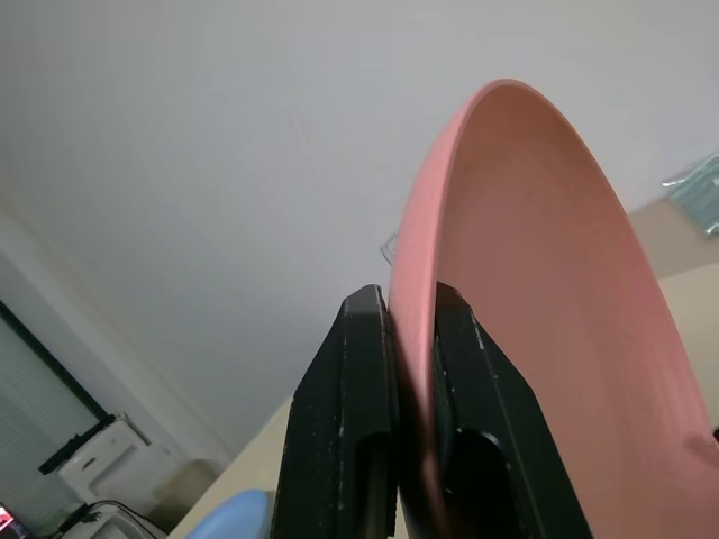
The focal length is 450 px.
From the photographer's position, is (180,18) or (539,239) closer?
(539,239)

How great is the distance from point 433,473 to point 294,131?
0.804 meters

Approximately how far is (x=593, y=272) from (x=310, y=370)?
17.8 centimetres

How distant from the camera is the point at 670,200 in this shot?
1.704 feet

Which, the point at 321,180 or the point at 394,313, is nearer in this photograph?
the point at 394,313

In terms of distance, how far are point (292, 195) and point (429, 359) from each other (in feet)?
2.725

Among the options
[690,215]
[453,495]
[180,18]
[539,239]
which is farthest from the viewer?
[180,18]

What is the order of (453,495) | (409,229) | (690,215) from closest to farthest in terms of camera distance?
(453,495), (409,229), (690,215)

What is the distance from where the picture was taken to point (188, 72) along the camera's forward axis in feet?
2.755

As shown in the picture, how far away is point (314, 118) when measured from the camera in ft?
2.557

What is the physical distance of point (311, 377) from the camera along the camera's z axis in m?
0.066

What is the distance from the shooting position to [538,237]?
0.178 metres

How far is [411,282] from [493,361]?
19 mm

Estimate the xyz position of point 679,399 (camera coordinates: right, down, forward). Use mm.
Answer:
(147, 59, 199)

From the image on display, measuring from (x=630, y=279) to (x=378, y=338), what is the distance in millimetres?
189

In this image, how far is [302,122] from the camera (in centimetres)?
79.2

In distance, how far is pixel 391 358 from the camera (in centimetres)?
6.8

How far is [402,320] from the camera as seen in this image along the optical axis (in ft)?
0.244

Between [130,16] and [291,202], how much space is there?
0.464 m

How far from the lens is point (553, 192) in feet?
0.609

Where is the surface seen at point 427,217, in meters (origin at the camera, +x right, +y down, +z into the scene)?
(0.013, -0.009, 0.080)

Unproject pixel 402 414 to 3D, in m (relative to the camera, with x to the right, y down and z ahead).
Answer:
(0.007, 0.022, 0.068)
